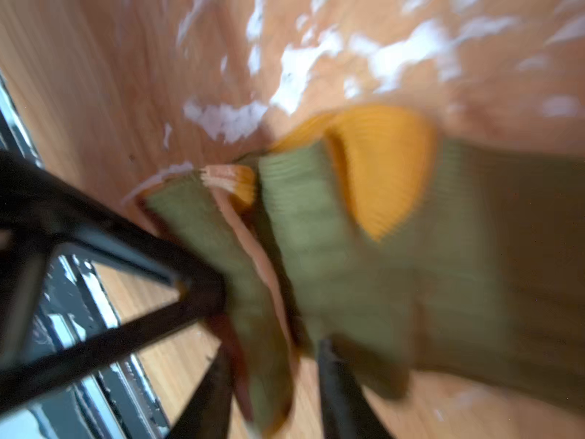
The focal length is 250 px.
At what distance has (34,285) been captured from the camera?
6.3 centimetres

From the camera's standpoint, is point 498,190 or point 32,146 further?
point 32,146

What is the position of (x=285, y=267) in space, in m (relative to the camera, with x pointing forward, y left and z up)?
(0.104, 0.003, -0.019)

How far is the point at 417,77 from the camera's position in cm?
9.1

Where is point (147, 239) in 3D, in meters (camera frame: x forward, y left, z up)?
(0.084, 0.051, -0.006)

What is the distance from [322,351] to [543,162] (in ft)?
0.318

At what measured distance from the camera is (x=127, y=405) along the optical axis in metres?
0.173

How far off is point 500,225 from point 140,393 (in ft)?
0.732

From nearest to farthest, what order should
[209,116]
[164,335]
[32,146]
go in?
[164,335]
[209,116]
[32,146]

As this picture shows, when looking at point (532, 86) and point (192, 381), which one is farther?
point (192, 381)

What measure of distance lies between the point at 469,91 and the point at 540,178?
36mm

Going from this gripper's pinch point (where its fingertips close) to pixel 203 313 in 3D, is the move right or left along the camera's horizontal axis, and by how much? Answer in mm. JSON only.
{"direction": "left", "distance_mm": 26}

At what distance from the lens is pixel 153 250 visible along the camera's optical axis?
84 mm

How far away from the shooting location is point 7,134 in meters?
0.134

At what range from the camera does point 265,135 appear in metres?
0.106

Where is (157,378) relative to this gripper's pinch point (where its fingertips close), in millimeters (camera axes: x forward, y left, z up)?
(59, 80, -47)

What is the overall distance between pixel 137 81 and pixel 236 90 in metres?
0.050

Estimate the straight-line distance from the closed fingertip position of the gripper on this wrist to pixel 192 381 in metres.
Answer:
0.089

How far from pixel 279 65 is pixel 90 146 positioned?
0.350ft

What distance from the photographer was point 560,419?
11.5 cm

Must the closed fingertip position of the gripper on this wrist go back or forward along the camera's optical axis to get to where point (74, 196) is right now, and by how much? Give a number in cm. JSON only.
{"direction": "back", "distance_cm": 2.7}

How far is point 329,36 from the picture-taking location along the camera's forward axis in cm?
9.2

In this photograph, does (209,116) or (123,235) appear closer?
(123,235)

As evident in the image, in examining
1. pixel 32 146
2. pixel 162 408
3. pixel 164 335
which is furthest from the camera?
pixel 162 408

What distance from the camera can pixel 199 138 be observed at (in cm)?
11.1

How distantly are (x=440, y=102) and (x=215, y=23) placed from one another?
9.3 cm

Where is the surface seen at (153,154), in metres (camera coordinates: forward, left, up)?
(0.117, 0.069, 0.030)
